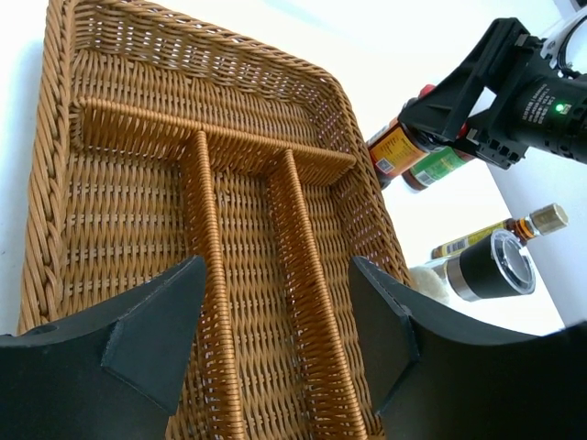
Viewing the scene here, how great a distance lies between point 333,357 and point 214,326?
0.092 meters

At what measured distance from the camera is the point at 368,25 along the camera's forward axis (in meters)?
0.608

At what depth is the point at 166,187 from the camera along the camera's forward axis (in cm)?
30.1

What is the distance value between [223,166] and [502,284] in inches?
10.51

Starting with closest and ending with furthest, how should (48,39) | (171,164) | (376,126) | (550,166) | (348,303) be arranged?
(48,39) → (171,164) → (348,303) → (376,126) → (550,166)

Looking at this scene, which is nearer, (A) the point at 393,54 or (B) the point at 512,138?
(B) the point at 512,138

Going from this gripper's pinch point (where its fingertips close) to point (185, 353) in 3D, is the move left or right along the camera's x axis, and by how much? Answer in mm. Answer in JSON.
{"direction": "left", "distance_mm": 30}

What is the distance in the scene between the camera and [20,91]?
11.03 inches

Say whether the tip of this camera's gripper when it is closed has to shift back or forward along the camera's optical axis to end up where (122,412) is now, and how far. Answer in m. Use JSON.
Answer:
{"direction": "back", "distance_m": 0.071}

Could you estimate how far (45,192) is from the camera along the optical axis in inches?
7.85

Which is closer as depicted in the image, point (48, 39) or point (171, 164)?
point (48, 39)

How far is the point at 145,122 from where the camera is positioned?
0.868ft

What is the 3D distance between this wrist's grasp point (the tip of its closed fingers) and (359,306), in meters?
0.040

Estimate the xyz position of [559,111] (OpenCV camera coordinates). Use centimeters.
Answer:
(20.7, -8.6, 26.9)

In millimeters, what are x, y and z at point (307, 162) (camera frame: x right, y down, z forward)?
(21, -62, 357)

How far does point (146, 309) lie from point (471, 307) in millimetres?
492

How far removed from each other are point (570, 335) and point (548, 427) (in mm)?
12

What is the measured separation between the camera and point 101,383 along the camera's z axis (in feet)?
0.227

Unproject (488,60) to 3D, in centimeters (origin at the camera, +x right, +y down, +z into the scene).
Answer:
(16.6, -13.5, 29.2)

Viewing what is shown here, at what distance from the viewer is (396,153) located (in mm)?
399

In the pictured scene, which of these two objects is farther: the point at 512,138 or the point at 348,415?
the point at 512,138

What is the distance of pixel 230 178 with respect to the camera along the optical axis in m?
0.343

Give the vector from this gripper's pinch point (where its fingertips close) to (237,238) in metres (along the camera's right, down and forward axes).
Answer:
(-0.039, -0.004, 0.168)

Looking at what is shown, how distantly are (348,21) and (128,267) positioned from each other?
0.550 metres

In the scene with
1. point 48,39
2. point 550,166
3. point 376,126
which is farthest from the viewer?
point 550,166

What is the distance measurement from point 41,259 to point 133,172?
121 mm

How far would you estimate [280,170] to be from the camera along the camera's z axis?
33.6 centimetres
